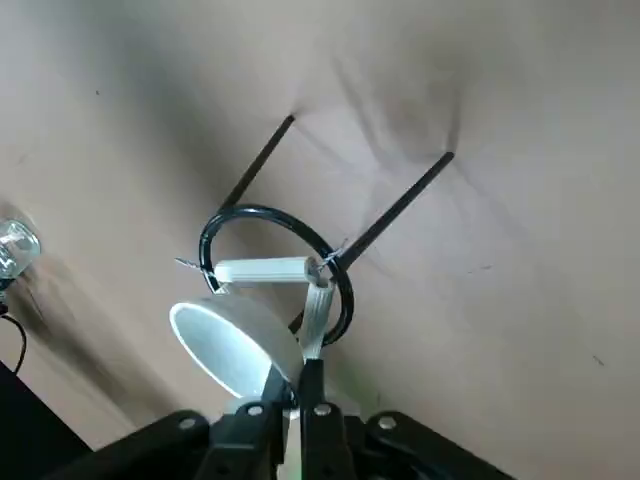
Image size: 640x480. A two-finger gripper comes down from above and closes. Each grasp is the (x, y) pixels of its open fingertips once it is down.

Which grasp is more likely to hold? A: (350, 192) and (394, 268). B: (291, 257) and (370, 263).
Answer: A

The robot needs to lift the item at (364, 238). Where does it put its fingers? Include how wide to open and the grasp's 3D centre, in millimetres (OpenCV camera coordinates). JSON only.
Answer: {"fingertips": [[379, 201], [397, 258]], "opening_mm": 32, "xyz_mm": [33, -5, 188]}

